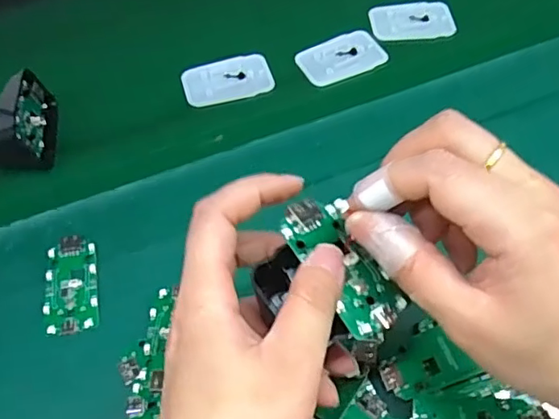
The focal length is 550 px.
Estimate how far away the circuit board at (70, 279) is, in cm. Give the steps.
Endpoints: (69, 235), (69, 335)
Physical size: about 6.1 cm
Apparent size = 335 - 235 = 100 px
Depth = focal length * physical size / apparent size = 550 * 6.1 / 100 = 33.5 cm
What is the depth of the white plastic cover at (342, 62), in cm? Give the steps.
Endpoints: (302, 73), (380, 45)
Physical size: about 6.7 cm
Apparent size = sqrt((380 - 302)^2 + (73 - 45)^2) = 83 px
Depth = focal length * physical size / apparent size = 550 * 6.7 / 83 = 44.4 cm
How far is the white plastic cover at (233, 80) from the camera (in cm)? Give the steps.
Endpoints: (184, 92), (270, 70)
Physical size: about 7.2 cm
Apparent size = sqrt((270 - 184)^2 + (92 - 70)^2) = 89 px
Depth = focal length * physical size / apparent size = 550 * 7.2 / 89 = 44.5 cm
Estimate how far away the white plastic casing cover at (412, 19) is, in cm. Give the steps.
Endpoints: (370, 23), (454, 19)
Physical size: about 7.2 cm
Apparent size = sqrt((454 - 370)^2 + (23 - 19)^2) = 84 px
Depth = focal length * physical size / apparent size = 550 * 7.2 / 84 = 47.1 cm
